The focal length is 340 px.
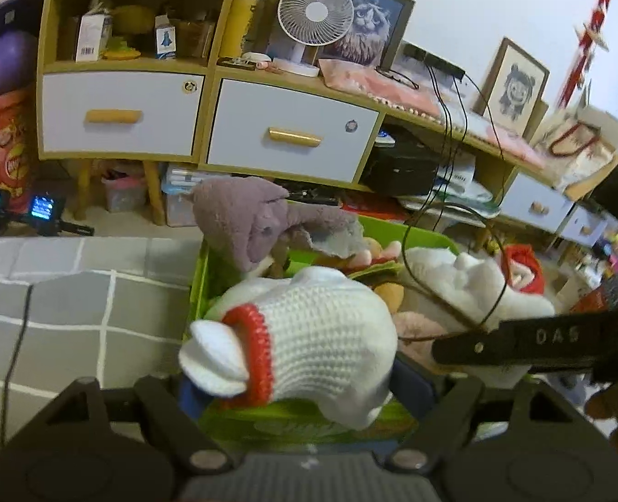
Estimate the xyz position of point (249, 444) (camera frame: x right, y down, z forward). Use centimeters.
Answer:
(-3.7, 11.8, 18.3)

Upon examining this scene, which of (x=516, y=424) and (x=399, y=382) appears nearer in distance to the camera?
(x=516, y=424)

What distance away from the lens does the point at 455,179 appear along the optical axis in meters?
0.963

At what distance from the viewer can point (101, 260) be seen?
268mm

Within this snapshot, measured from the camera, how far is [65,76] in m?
0.499

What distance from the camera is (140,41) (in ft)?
1.975

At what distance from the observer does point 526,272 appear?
0.699 feet

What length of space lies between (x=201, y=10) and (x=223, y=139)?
346 millimetres

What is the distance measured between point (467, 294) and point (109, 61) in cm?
73.5

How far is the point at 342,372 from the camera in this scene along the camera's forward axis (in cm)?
11.8

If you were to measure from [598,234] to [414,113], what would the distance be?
138.6cm

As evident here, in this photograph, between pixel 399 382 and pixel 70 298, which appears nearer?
pixel 399 382

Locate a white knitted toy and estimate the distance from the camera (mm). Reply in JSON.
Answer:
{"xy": [315, 330], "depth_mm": 116}

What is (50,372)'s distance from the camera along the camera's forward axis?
169 millimetres

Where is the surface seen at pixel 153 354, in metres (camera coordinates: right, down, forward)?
(-0.111, 0.072, 0.215)

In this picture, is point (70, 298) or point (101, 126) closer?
point (70, 298)

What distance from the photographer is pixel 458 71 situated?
0.946 m

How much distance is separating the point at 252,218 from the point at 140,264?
138 mm
